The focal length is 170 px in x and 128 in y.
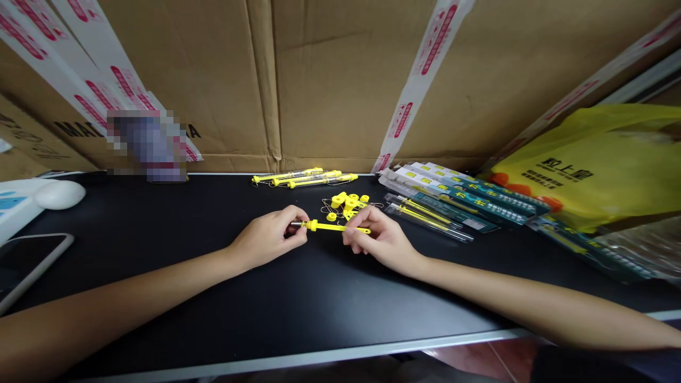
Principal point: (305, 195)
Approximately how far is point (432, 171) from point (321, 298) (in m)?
0.39

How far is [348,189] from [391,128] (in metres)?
0.18

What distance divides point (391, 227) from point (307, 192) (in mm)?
200

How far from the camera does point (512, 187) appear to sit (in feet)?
1.24

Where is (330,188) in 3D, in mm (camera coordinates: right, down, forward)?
(58, -21, 397)

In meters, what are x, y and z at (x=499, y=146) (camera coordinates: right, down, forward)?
(0.472, -0.156, 0.423)

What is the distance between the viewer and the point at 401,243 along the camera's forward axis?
21.5 centimetres

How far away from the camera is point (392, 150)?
0.40 m

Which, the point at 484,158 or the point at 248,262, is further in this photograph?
the point at 484,158

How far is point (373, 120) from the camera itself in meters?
0.34

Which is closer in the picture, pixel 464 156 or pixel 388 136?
pixel 388 136

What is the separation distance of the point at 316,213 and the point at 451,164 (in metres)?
0.41

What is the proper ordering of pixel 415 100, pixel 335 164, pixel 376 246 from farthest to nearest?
pixel 335 164 → pixel 415 100 → pixel 376 246

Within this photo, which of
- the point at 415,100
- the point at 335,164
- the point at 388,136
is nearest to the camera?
the point at 415,100

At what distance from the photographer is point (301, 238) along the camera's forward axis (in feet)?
0.77

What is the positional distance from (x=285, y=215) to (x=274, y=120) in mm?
239

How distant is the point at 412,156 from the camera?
0.42 metres

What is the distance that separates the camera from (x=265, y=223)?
0.737ft

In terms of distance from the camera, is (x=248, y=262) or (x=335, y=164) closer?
(x=248, y=262)

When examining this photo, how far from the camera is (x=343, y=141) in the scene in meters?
0.38

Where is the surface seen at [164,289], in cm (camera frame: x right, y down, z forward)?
(-14.8, 13.0, 18.2)

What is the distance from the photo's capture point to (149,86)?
0.26 meters

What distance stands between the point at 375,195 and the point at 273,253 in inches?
10.54
